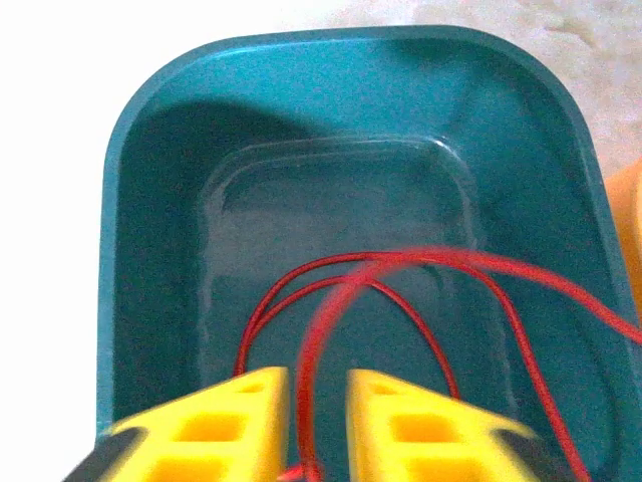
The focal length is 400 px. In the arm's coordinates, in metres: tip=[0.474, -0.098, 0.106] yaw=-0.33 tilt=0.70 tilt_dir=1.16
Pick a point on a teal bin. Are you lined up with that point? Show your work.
Teal bin: pixel (130, 121)
Going straight down, the gripper lands at: (304, 366)
Offset right in the picture ≈ -0.062 m
Offset up in the picture ≈ 0.081 m
Picture right, in the arm's axes = (cos(yaw), sin(yaw)) = (cos(-0.33), sin(-0.33)) = (0.946, -0.324)
Picture up, in the arm's axes = (-sin(yaw), cos(yaw)) = (0.324, 0.946)
Move = offset right * picture right + offset up * picture up = -0.062 * (0.946, -0.324) + 0.081 * (0.324, 0.946) = (-0.032, 0.097) m
New position = tip + move = (0.474, -0.098) + (-0.032, 0.097) = (0.442, -0.001) m
Length of the move = sqrt((-0.032)^2 + 0.097^2) = 0.102 m
Lined up (within 0.02 m)? 0.102 >= 0.02, so no
